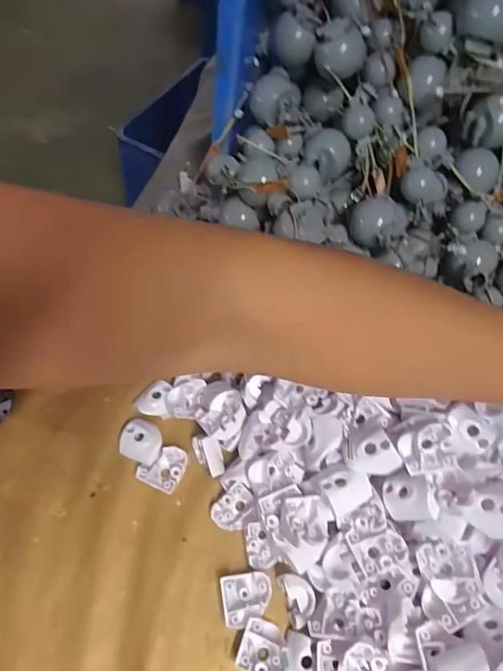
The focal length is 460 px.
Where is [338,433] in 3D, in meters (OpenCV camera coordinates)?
(0.057, 0.065, 0.298)

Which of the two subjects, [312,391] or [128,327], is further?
[312,391]

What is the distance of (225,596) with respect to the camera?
0.925 ft

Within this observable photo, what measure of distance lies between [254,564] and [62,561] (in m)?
0.13

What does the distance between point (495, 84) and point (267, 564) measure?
0.38 meters

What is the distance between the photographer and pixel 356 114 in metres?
0.37

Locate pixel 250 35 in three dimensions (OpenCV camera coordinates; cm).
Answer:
(-0.2, -23.5, 37.8)

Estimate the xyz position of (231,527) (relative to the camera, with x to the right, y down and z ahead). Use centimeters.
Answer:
(-1.4, 13.6, 31.2)

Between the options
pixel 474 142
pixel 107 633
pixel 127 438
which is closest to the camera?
pixel 107 633

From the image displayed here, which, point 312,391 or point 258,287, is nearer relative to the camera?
point 258,287

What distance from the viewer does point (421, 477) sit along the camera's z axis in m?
0.28

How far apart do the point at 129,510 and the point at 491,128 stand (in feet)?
1.28

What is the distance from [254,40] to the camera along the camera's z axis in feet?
1.27

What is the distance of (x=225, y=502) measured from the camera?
316mm

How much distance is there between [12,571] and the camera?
288 millimetres

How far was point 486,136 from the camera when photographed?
1.201 feet

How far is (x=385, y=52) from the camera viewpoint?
0.38 meters

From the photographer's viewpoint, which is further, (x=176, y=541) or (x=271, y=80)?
(x=271, y=80)

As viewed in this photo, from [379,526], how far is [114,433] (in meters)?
0.20

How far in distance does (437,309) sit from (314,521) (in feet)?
0.52

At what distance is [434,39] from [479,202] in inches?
4.80

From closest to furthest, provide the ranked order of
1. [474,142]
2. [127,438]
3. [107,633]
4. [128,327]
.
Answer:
[128,327], [107,633], [127,438], [474,142]

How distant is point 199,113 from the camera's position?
57.9 centimetres
